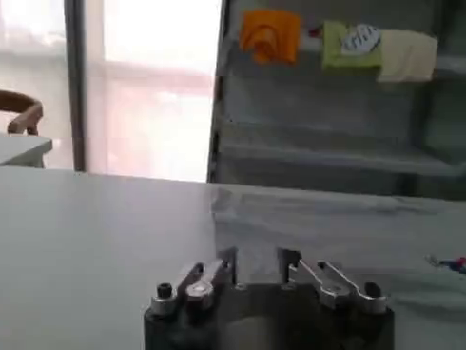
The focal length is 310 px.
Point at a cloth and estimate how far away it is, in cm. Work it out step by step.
Position in the image: (271, 27)
Opposite edges: (241, 34), (298, 39)
Span in pixels = √((298 − 241)² + (39 − 34)²) = 57 px
Real span ≈ 17.8 cm
Depth = focal length × real span / span in pixels = 310 × 17.8 / 57 = 96.8 cm
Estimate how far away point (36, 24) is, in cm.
147.4
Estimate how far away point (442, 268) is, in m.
0.365
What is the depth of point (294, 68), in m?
1.351
